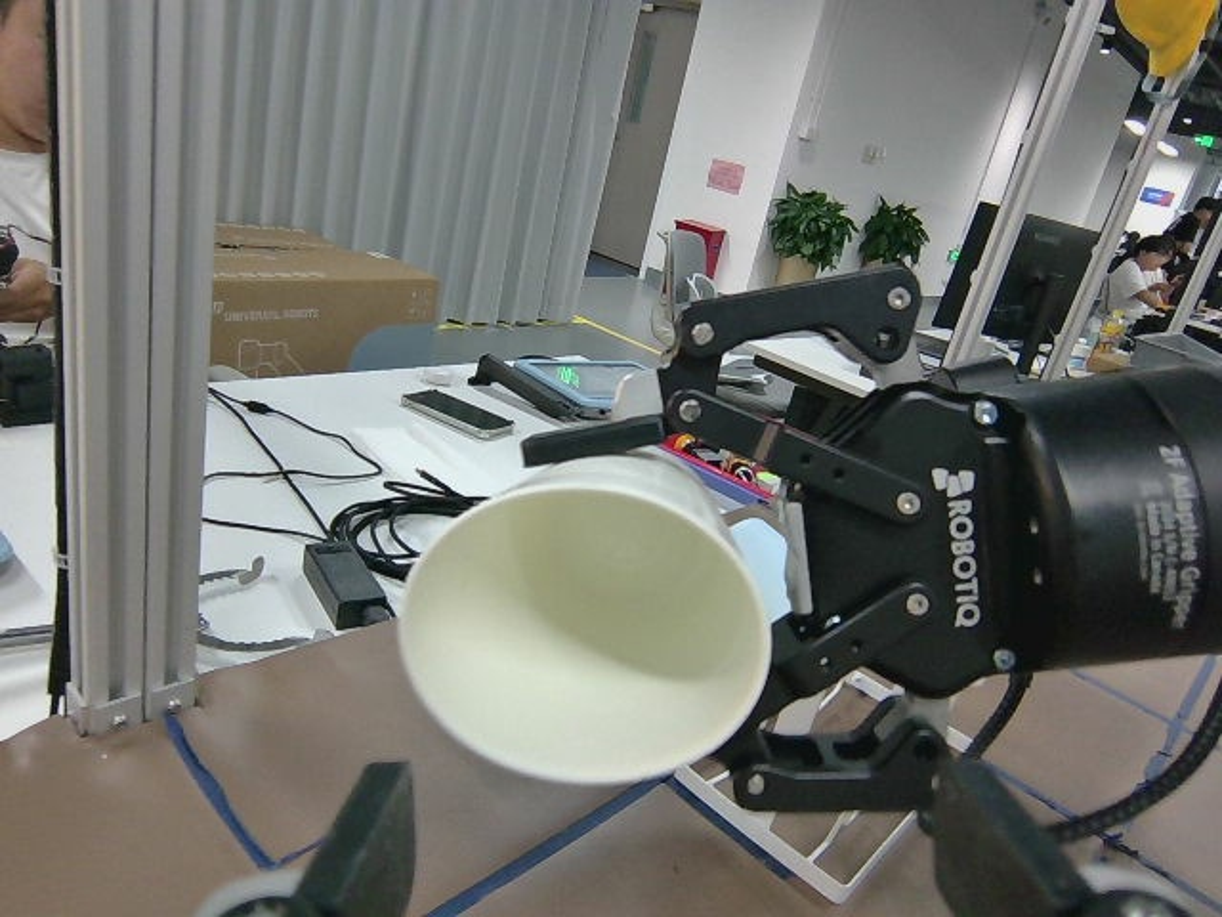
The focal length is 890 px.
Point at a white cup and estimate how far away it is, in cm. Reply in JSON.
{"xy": [583, 629], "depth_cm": 23.7}
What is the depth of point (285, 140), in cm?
345.4
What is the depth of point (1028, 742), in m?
0.74
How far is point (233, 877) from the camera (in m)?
0.45
